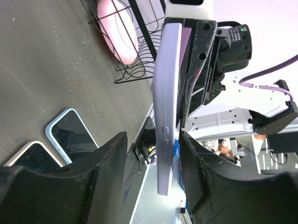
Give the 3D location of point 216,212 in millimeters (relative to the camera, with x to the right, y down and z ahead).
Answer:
(24, 36, 66)

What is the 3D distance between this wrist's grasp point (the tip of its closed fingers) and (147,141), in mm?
474

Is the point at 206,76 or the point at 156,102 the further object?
the point at 206,76

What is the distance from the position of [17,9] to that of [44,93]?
138 millimetres

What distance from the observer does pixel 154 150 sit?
663 mm

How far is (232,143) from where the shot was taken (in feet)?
3.599

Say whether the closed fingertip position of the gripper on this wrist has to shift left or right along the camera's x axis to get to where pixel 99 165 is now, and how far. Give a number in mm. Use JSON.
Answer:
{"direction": "left", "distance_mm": 24}

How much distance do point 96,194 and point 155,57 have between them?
0.403m

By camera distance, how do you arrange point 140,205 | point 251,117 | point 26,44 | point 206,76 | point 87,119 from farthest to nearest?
point 140,205 > point 251,117 > point 87,119 > point 26,44 > point 206,76

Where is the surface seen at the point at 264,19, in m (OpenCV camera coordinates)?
(0.434, -0.355, 0.688)

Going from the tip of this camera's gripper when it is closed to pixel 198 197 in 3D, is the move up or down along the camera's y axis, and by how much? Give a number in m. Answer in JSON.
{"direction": "down", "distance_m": 0.019}

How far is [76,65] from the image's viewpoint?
391 millimetres

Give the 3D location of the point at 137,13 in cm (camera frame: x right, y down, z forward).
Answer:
(-2.9, -20.3, 37.1)

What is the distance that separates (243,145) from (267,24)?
2.201ft

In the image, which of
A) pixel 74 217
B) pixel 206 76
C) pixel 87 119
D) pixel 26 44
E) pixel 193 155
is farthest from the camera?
pixel 87 119

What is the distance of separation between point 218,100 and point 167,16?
22.1 cm

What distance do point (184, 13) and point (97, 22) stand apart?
1.174ft

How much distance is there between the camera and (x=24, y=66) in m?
0.282

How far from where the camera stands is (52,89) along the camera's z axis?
1.057ft

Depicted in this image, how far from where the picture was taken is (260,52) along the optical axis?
76.5 cm

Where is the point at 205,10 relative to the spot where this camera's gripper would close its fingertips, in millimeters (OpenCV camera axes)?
(64, -141, 67)

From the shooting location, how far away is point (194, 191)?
9.1cm

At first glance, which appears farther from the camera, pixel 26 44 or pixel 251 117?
pixel 251 117

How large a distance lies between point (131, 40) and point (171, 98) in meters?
0.466

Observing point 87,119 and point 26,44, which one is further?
point 87,119

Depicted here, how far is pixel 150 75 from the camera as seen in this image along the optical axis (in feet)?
2.750

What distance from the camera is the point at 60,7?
377 mm
